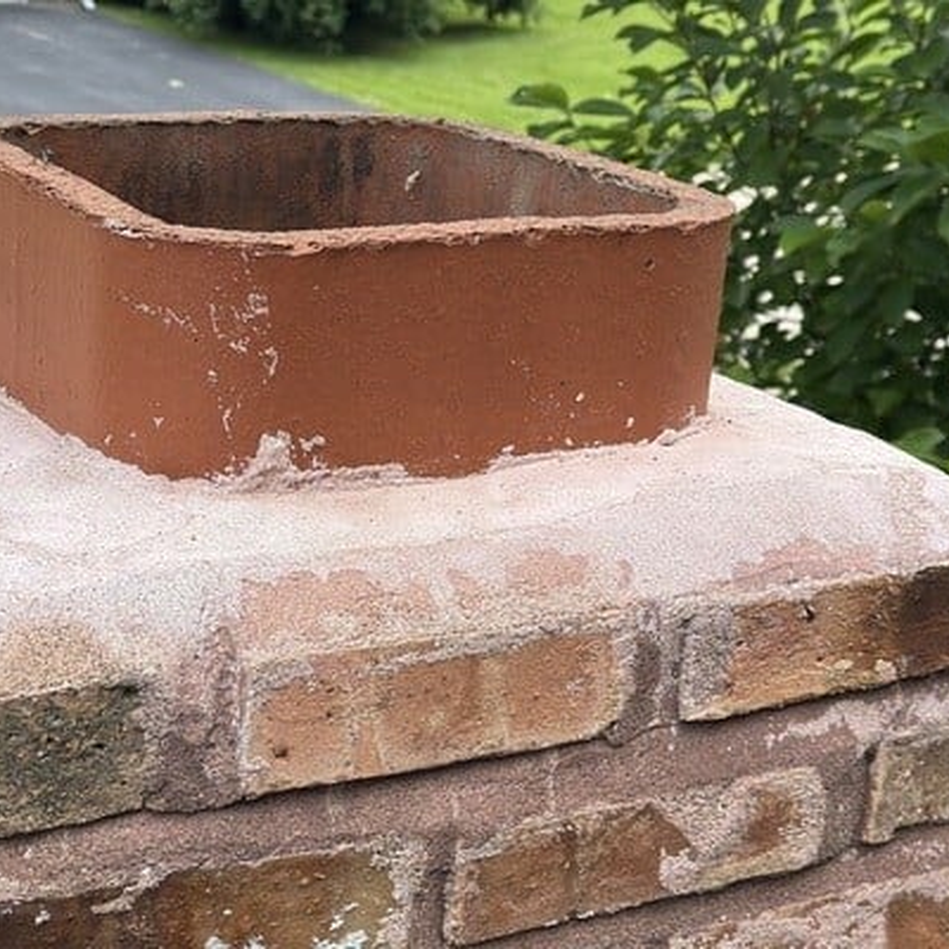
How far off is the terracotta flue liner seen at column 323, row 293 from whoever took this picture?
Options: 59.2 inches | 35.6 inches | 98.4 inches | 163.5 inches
59.2 inches
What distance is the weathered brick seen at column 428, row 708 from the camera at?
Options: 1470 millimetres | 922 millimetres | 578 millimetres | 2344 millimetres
1470 millimetres
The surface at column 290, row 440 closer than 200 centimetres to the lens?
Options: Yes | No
Yes
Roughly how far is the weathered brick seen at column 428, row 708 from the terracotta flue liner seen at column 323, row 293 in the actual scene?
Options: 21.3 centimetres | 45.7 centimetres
21.3 centimetres
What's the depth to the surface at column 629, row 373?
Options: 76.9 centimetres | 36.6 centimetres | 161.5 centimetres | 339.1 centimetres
161.5 centimetres
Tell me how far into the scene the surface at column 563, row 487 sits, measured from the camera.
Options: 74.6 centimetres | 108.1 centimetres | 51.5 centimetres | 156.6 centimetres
156.6 centimetres
